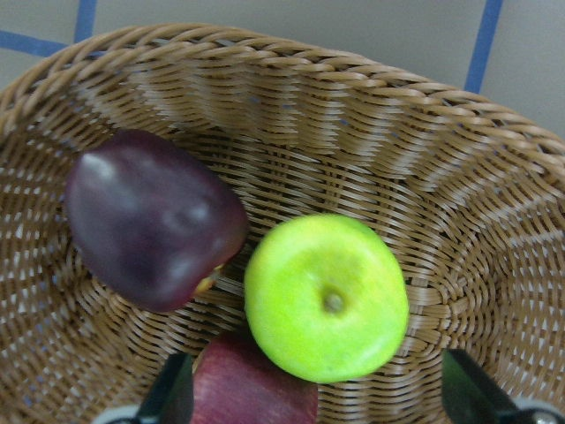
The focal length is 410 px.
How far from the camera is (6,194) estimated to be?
0.660 feet

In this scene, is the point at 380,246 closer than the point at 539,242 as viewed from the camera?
Yes

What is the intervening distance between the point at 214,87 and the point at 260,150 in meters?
0.05

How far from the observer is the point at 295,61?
0.603 ft

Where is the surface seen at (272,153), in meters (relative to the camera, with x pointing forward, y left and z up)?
(0.244, 0.007, 0.035)

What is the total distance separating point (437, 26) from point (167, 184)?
0.18m

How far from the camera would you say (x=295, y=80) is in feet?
0.64

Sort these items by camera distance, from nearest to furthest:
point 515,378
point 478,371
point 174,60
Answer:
point 478,371
point 174,60
point 515,378

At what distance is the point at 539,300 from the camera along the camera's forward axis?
9.30 inches

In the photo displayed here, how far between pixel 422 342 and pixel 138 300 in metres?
0.17

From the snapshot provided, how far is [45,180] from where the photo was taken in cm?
21.7

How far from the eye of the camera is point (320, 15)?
24.2 cm

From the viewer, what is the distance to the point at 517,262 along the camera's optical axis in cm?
24.1

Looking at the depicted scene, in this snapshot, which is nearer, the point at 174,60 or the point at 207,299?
the point at 174,60

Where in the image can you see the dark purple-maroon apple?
[150,215]

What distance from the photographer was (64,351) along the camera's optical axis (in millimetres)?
238

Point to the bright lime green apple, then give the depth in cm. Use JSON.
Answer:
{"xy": [327, 297], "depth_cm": 19.2}

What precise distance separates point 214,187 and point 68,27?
0.14 meters

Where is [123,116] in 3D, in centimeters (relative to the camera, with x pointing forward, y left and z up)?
(21.5, 8.4, 5.0)
